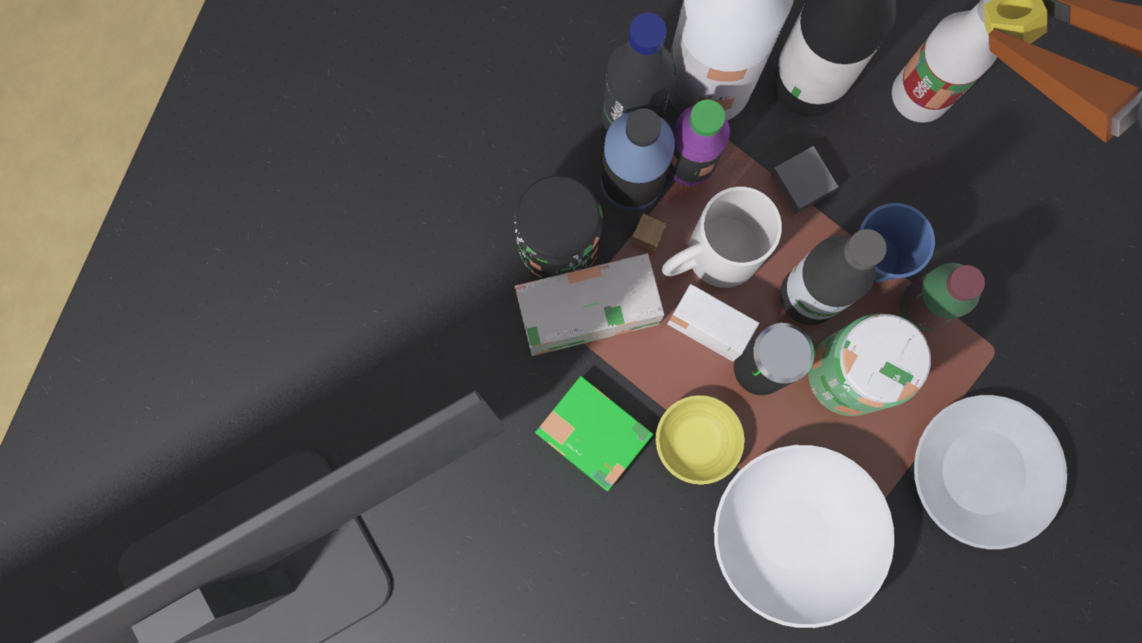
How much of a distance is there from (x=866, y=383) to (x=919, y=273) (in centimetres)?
20.9

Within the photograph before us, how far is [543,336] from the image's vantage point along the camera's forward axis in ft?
3.731

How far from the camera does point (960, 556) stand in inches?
46.44

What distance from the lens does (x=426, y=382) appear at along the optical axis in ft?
3.936

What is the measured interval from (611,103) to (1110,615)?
67.7cm

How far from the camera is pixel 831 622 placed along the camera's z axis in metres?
1.116

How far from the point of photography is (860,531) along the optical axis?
1163 mm

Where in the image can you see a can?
(774,359)

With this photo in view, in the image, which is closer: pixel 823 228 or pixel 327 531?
pixel 327 531

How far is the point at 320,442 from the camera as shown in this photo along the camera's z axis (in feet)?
3.907

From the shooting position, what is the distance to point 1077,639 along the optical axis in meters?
1.169

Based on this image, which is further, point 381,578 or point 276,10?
point 276,10

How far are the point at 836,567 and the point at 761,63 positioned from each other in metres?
0.474

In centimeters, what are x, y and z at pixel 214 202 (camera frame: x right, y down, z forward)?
(-35.4, -11.8, 122.4)

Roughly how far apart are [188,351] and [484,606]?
37.9cm

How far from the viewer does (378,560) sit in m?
1.167

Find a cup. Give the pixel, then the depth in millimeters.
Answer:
(901,240), 1197 millimeters

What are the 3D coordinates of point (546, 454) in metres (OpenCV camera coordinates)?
(-0.024, 0.128, 1.191)

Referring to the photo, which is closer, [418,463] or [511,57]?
[418,463]
